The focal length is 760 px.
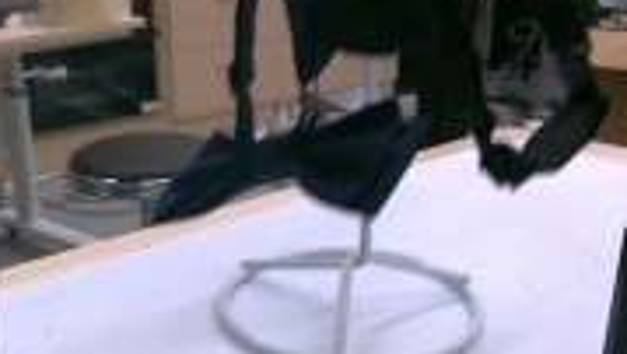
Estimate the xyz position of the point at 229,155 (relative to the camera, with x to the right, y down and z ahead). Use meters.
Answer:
(-0.036, -0.009, 0.315)

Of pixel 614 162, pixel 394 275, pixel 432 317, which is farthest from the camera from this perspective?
pixel 614 162

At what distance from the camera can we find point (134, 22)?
1.71 metres

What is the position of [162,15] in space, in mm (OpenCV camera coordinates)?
(-582, -615, 2894)

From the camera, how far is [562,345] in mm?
373

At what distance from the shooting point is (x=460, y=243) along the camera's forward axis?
1.604 ft

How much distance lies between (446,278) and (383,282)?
0.113 ft

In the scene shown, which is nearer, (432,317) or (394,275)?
(432,317)

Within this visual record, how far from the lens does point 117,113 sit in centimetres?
293.0

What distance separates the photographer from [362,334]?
1.233ft

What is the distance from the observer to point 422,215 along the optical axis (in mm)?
536

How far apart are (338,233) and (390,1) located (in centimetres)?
24.2

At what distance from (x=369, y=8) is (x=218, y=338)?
0.578 feet

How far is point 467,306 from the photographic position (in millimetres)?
408

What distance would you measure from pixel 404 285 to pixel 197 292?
0.379 ft

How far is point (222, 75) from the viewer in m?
3.15

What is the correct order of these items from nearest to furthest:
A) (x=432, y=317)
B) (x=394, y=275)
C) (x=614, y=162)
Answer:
(x=432, y=317) < (x=394, y=275) < (x=614, y=162)

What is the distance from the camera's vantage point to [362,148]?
0.945ft

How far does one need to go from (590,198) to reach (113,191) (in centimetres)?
94.4

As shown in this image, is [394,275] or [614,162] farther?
[614,162]

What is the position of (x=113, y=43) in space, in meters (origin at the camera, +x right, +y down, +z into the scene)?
(-0.769, -0.510, 2.873)

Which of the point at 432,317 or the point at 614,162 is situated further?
the point at 614,162

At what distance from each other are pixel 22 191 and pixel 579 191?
1.72 meters
